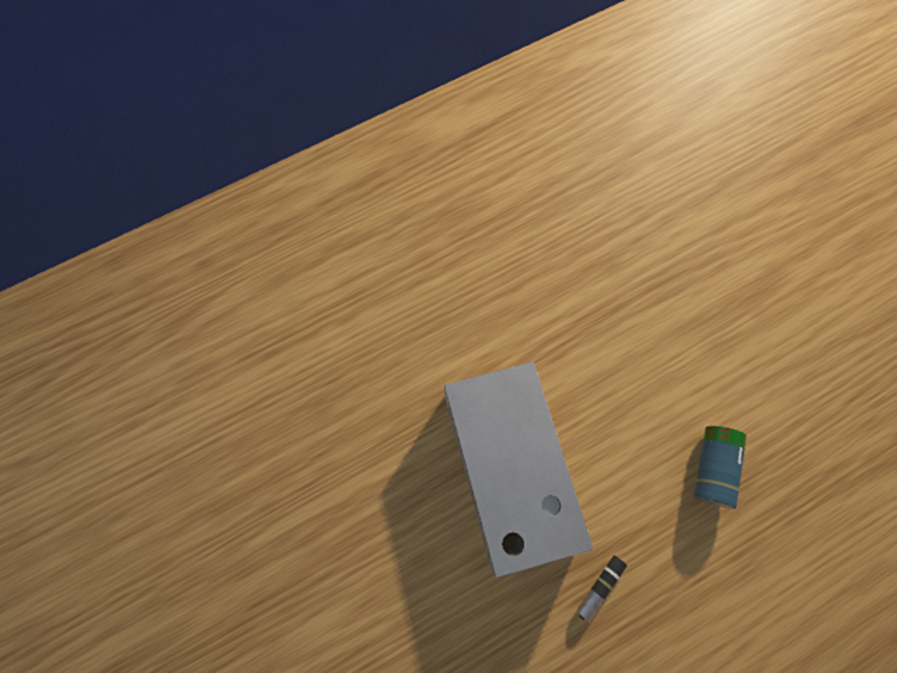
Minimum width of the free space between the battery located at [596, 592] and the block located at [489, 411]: 0.021 meters
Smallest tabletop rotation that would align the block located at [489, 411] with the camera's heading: 15 deg
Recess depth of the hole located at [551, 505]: 0.004 meters
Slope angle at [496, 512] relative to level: 0 deg
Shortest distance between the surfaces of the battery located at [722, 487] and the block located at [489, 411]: 0.083 meters
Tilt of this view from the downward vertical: 17 deg
